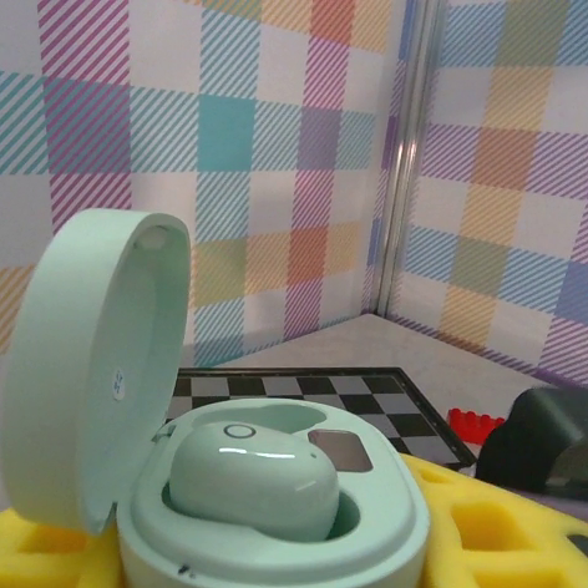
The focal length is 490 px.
Input: From the camera's angle, does the lid head right if it's pushed at the matching seated earbud at x=260, y=478?
Output: yes
Input: To push the charging case at x=72, y=430 off the farther of the photo's left and right edges, which side of it do I poke, right or left?
Output: left
Input: Would sliding the matching seated earbud at x=260, y=478 rightward in the image start closing the horizontal gap to the lid?
Output: no
